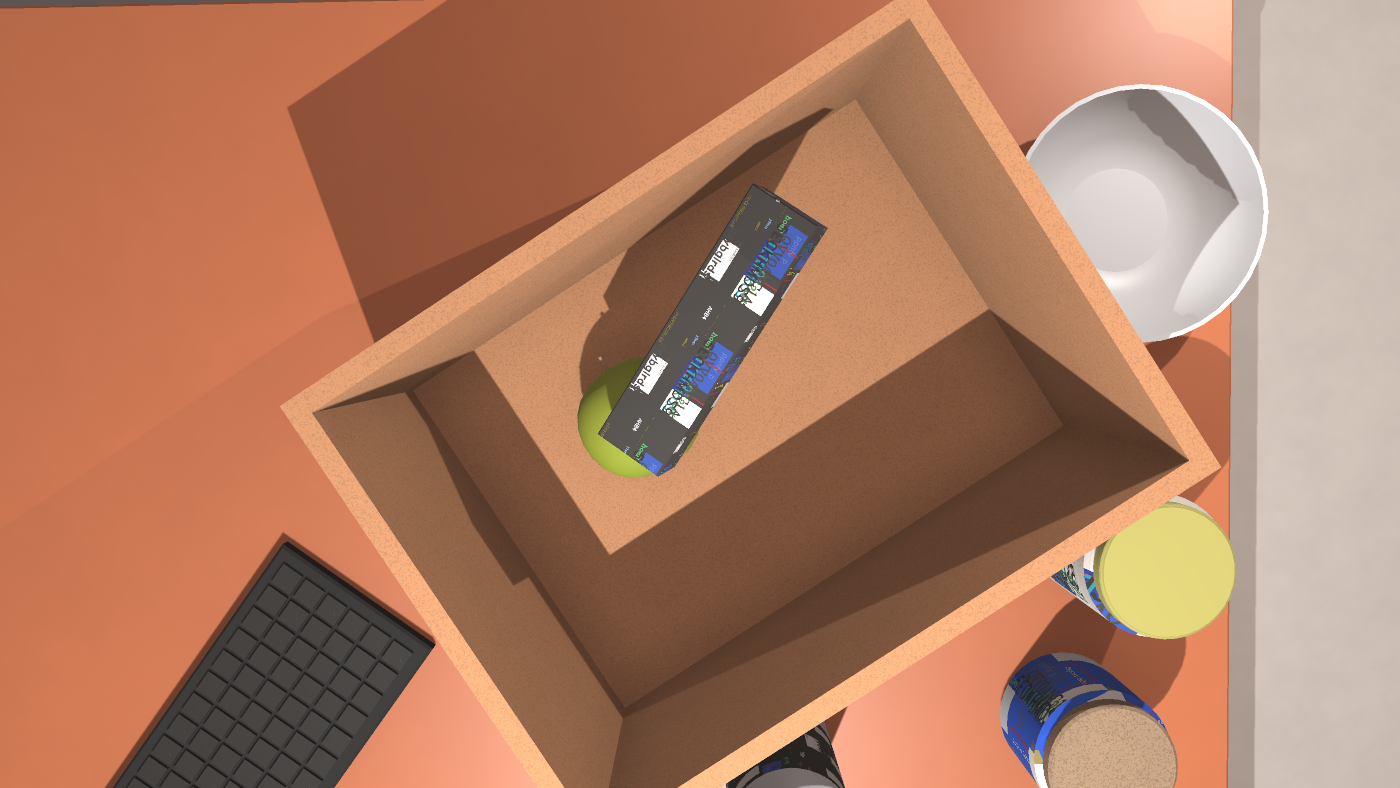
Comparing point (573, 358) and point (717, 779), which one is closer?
point (717, 779)

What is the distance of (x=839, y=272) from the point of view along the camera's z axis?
83.3 cm

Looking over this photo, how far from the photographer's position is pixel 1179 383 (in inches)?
33.07

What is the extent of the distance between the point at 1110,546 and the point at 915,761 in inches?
9.86

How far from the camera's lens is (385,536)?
24.63 inches

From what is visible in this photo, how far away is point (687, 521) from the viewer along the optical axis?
33.21 inches

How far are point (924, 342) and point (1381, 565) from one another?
131.9cm

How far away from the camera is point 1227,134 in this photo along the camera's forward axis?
787 millimetres

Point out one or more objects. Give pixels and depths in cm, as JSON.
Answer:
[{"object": "box", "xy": [712, 329], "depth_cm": 69.5}]

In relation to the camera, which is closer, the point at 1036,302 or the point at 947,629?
the point at 947,629

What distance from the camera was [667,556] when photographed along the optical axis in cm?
84.5

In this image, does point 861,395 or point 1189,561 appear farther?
point 861,395

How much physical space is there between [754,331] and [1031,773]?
1.158 feet

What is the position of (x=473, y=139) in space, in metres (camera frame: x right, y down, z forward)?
(-0.160, -0.180, 0.831)

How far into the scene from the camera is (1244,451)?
1.770 meters

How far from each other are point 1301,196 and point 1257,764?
2.832 ft

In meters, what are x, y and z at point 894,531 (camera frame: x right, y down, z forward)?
(0.140, 0.099, 0.844)

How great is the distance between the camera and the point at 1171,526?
70.2 cm
